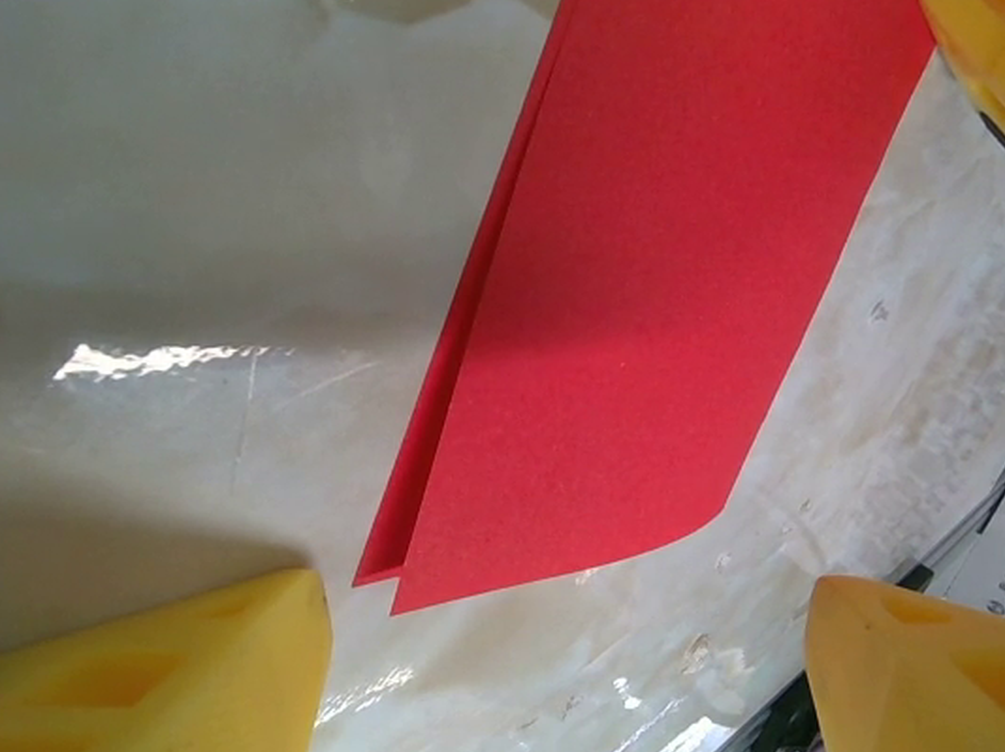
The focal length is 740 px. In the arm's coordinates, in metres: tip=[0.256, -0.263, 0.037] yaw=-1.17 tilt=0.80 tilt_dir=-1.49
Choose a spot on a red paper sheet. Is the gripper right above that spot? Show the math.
Red paper sheet: pixel (740, 46)
Going straight down, the gripper lands at: (458, 504)
Offset right in the picture ≈ 0.055 m
Offset up in the picture ≈ 0.053 m
Picture right, in the arm's axes = (cos(yaw), sin(yaw)) = (cos(-1.17), sin(-1.17)) = (0.390, -0.921)
Picture up, in the arm's axes = (-sin(yaw), cos(yaw)) = (0.921, 0.390)
Move = offset right × picture right + offset up × picture up = 0.055 × (0.390, -0.921) + 0.053 × (0.921, 0.390) = (0.070, -0.030) m
New position = tip + move = (0.256, -0.263) + (0.070, -0.030) = (0.326, -0.293) m
Length of the move = √(0.070² + (-0.030)²) = 0.076 m
Lined up (within 0.02 m)? 0.076 ≥ 0.02, so no
